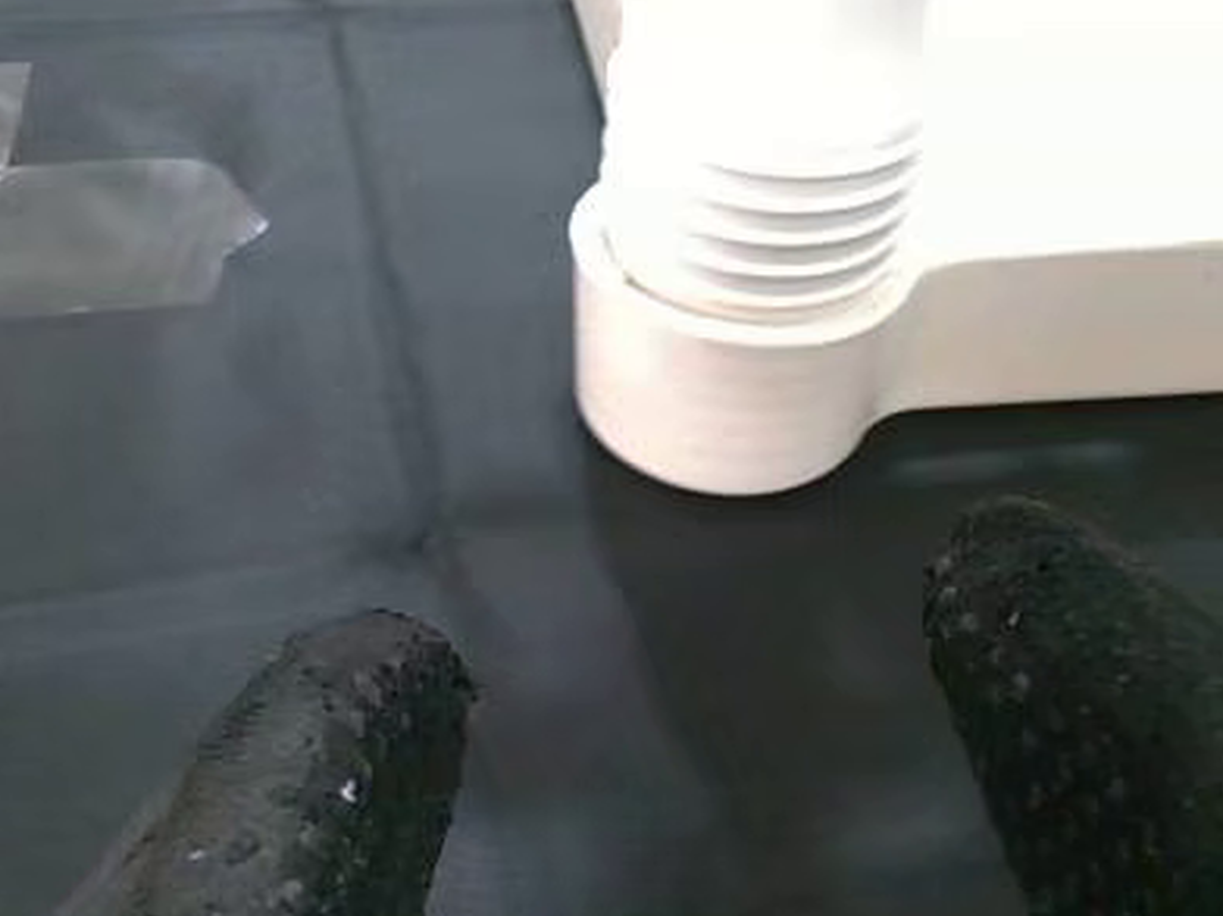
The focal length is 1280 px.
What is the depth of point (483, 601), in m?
0.214
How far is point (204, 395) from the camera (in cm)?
24.5
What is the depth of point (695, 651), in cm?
20.9
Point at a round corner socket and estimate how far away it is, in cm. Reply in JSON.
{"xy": [717, 404], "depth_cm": 21.5}
